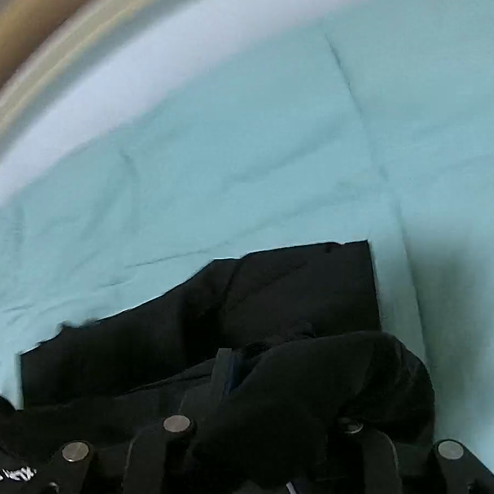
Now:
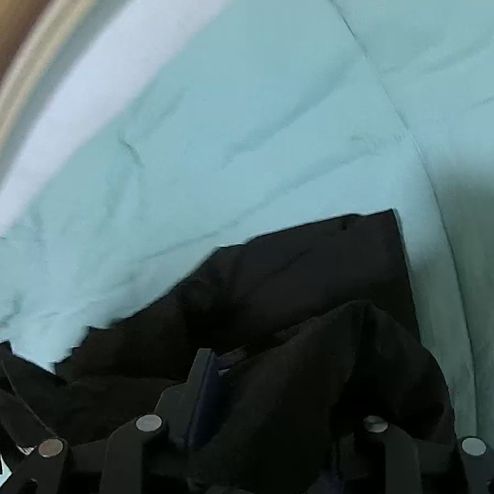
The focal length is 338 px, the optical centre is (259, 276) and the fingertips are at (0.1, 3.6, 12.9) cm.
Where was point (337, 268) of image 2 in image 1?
[317, 284]
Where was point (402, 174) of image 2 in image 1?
[377, 217]
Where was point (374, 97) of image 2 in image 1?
[362, 152]
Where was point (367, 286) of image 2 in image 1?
[342, 301]
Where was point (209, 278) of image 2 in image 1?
[207, 285]
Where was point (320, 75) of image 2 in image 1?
[319, 126]
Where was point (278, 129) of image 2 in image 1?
[275, 168]
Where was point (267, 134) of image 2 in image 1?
[266, 170]
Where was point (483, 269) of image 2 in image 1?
[438, 296]
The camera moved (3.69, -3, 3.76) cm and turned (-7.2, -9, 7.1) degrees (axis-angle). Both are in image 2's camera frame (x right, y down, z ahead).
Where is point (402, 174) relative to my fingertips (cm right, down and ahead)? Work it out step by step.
Same point in image 1: (377, 217)
Lens distortion: too large to triangulate
Depth by eye ≈ 23.4 cm
Right of the camera ≈ 10.9 cm
Down from the camera ≈ -7.7 cm
Offset = (right, down, depth) − fingertips = (10.9, -7.7, 23.4) − (0.1, 3.6, 12.9) = (10.8, -11.3, 10.5) cm
If I closed now, would that point be between the fingertips? no
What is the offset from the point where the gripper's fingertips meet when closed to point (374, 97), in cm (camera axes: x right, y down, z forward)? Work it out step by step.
Same point in image 1: (362, 152)
Lens distortion: too large to triangulate
Depth by eye ≈ 24.3 cm
Right of the camera ≈ 9.6 cm
Down from the camera ≈ -14.9 cm
Offset = (right, down, depth) − fingertips = (9.6, -14.9, 24.3) − (0.1, 3.6, 12.9) = (9.5, -18.5, 11.4) cm
If I closed now, would that point be between the fingertips? no
